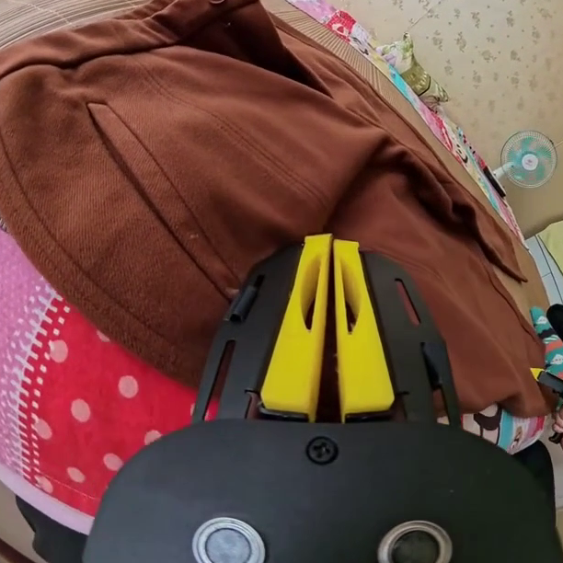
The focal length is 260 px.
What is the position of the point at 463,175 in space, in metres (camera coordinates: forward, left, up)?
(0.745, -0.662, 0.386)

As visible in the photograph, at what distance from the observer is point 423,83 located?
986mm

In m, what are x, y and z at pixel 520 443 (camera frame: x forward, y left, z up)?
(0.265, -0.374, -0.297)

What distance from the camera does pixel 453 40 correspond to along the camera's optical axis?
866mm

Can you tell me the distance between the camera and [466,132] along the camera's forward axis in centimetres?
133.5

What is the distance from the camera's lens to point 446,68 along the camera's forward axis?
102.6cm

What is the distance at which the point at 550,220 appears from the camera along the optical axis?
162.9cm

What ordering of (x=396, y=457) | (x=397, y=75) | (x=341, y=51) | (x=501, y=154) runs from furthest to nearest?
1. (x=501, y=154)
2. (x=397, y=75)
3. (x=341, y=51)
4. (x=396, y=457)

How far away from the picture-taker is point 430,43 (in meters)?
0.938

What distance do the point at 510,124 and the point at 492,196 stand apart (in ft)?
2.696

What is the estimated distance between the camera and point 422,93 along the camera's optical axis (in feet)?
3.333

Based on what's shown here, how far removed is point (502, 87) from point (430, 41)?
61.4 centimetres

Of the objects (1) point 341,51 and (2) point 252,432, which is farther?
(1) point 341,51

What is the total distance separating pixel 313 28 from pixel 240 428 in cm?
79.8

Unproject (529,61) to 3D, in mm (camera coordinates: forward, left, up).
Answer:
(720, -1519, 1391)

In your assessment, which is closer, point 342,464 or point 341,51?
point 342,464

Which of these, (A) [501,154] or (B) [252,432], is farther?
(A) [501,154]

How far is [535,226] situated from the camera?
5.776 ft

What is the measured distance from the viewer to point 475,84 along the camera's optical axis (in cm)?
103.3

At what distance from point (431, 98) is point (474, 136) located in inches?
25.89

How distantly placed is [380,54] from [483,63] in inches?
30.31

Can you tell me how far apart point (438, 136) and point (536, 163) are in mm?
1030

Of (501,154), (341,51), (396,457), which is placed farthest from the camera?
(501,154)
